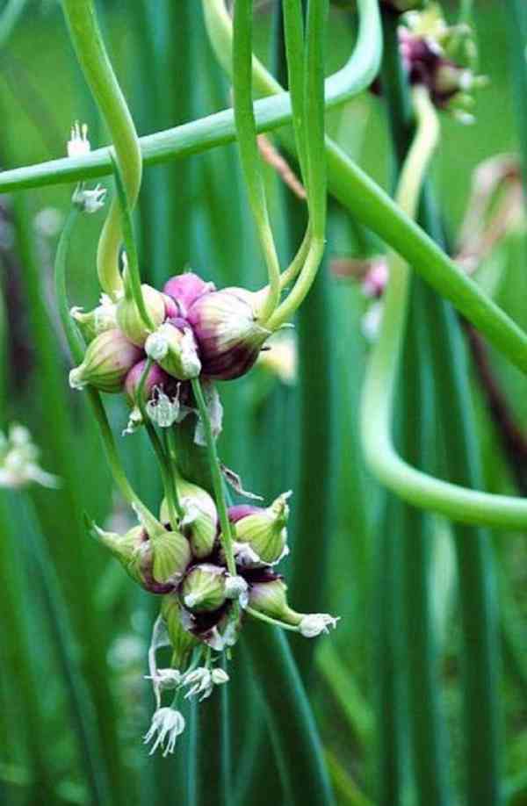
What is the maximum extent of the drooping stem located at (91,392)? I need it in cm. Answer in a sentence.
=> I make the drooping stem located at (91,392) about 6.7 cm.
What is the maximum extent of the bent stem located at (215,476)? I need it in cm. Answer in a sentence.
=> I make the bent stem located at (215,476) about 4.1 cm.
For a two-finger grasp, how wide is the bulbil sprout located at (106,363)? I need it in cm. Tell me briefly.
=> Approximately 1.1 cm.
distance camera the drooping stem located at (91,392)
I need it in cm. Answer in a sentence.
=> It's about 43.6 cm away.
